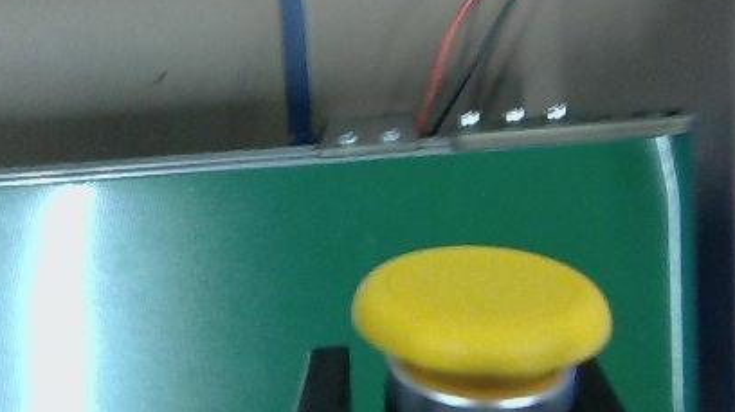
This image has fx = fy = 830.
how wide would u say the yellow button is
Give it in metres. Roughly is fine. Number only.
0.04
